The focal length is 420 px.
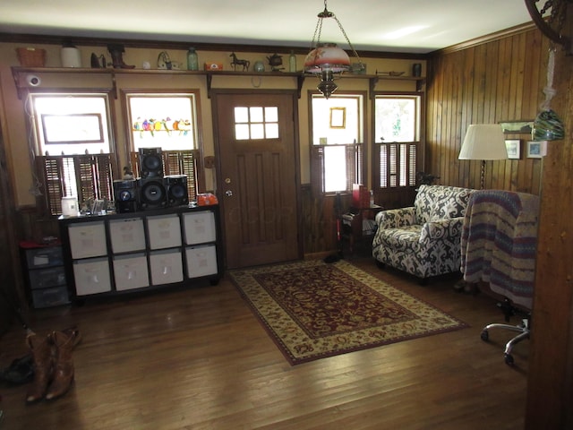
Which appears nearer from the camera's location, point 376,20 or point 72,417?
point 72,417

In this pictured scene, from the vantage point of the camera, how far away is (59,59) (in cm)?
404

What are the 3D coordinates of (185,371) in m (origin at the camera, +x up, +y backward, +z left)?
(-1.00, -2.68, 0.65)

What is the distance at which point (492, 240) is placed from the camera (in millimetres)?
2721

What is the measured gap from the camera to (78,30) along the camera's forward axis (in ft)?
12.6

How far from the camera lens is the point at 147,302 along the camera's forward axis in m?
3.95

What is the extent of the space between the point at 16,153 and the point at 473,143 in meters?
4.25

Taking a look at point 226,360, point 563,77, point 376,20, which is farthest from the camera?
point 376,20

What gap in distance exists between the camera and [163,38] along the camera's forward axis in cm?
424

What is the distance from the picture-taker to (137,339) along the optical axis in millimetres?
3154

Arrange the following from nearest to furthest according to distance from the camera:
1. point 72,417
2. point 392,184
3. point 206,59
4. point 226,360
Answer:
point 72,417 → point 226,360 → point 206,59 → point 392,184

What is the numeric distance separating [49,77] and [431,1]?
3.50 meters

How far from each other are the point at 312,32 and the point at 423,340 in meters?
3.08

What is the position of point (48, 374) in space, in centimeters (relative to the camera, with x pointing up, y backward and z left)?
(-96, -252, 143)

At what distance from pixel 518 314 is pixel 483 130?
159 centimetres

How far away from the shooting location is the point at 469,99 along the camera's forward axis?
15.4 ft

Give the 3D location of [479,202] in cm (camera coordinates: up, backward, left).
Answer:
(8, -273, -126)

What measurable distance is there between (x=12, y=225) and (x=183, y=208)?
1.47m

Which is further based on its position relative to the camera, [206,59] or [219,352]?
[206,59]

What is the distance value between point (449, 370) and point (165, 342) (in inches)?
77.7

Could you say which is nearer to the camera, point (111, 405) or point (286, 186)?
point (111, 405)

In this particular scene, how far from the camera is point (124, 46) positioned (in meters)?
4.23

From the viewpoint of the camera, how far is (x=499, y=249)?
2635 millimetres
